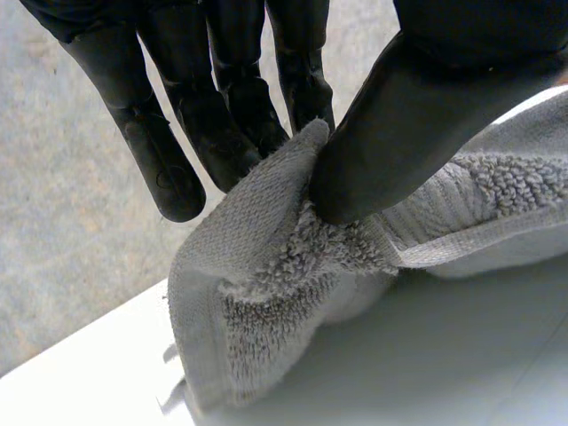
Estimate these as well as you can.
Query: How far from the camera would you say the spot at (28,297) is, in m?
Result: 0.527 m.
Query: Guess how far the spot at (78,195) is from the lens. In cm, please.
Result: 55.1 cm.
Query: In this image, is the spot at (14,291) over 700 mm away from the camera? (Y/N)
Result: N.
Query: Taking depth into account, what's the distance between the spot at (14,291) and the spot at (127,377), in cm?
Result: 26.7 cm.
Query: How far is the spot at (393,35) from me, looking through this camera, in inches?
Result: 34.5 in.
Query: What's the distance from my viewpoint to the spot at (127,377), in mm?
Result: 394 mm.
